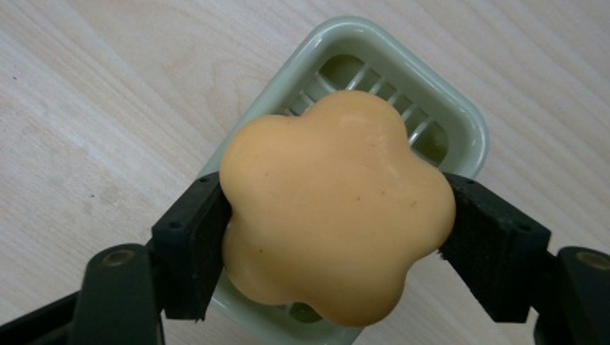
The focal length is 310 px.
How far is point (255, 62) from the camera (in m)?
0.14
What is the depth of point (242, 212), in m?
0.08
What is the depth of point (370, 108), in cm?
7.8
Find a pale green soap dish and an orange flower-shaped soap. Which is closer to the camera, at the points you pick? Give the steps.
Pale green soap dish: at (350, 56), depth ≈ 12.7 cm
Orange flower-shaped soap: at (344, 206), depth ≈ 7.4 cm
Comparison: 7.4 < 12.7
Closer: orange flower-shaped soap
